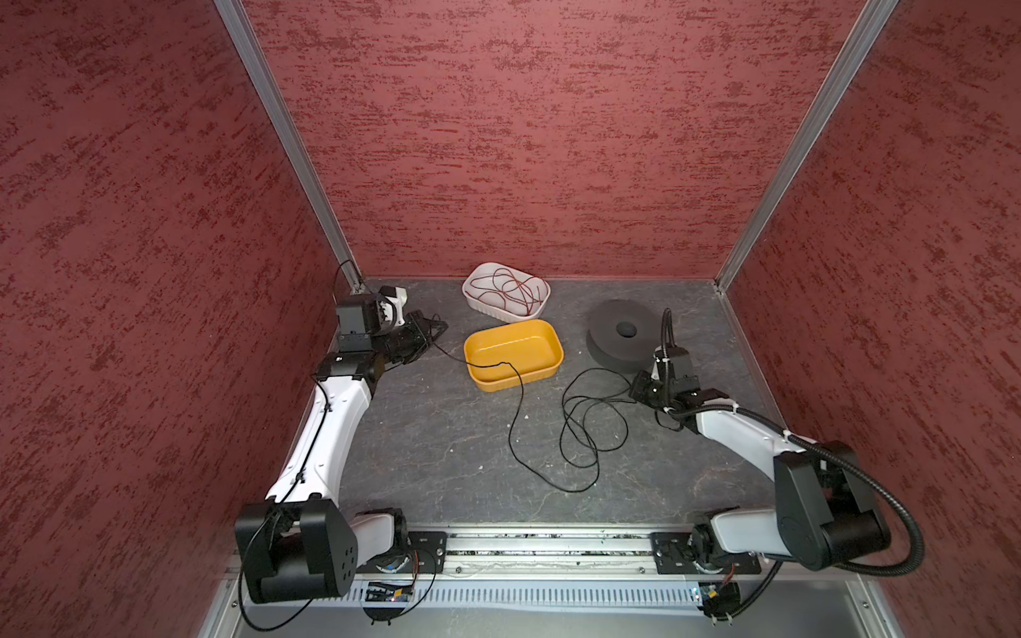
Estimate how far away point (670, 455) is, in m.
0.890
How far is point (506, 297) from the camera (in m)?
1.189
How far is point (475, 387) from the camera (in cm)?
98.8
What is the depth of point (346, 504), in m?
0.825
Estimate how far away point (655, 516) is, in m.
0.809
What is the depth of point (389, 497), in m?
0.831
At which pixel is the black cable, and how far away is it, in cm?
(552, 487), 83.7 cm
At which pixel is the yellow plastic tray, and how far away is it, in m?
(534, 349), 1.068 m
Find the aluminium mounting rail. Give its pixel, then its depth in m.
(484, 550), 0.772 m
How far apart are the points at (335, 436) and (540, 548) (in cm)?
51.1
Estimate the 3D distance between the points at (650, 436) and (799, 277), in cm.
53.3
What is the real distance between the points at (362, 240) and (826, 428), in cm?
128.9
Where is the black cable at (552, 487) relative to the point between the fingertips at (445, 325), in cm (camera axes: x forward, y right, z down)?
3.6, 22.6, 35.2
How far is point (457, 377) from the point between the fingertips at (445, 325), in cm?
26.2
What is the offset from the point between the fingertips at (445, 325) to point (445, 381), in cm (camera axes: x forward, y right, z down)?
21.0, -4.1, 15.2
